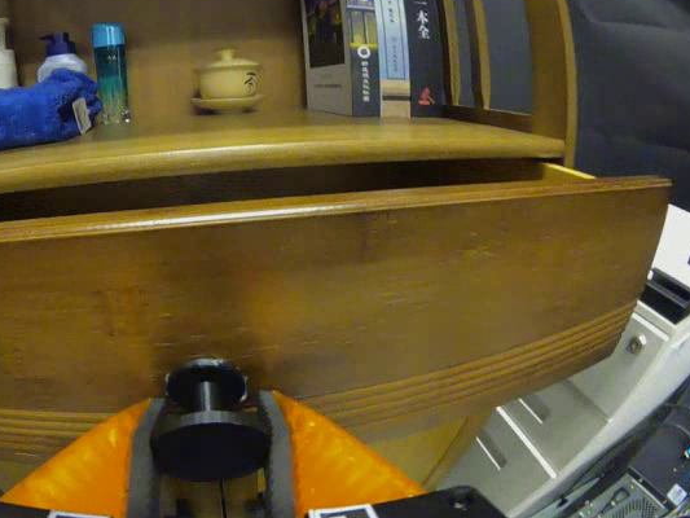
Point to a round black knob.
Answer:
(209, 426)

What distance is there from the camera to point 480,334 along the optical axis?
0.185 m

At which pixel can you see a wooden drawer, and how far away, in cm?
[201,295], 12.5 cm

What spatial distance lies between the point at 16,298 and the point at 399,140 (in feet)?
0.718

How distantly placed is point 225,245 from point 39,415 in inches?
4.44

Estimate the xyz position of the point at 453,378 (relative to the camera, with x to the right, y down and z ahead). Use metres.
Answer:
(0.055, 0.063, 0.190)

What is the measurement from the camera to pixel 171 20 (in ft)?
1.432

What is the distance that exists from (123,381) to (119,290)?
0.044 metres

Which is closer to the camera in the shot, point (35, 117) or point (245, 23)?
point (35, 117)

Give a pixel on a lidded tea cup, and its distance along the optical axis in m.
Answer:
[228,80], 0.414 m

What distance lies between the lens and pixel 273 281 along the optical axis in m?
0.132

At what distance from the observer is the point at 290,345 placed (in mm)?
147

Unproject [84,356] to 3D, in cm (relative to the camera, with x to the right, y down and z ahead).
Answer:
(-8.6, 4.0, 12.1)

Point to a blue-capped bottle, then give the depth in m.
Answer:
(62,57), 0.365 m

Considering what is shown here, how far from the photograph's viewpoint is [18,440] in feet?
0.404

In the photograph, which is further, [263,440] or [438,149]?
[438,149]

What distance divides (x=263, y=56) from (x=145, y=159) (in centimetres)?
39.8

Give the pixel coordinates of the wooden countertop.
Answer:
(201,140)

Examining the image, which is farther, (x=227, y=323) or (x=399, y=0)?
(x=399, y=0)

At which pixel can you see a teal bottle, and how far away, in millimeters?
[111,71], 398 millimeters

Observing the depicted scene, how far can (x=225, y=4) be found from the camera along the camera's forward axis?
454 millimetres

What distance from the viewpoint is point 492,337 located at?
189mm

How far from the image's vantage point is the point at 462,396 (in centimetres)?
19.6
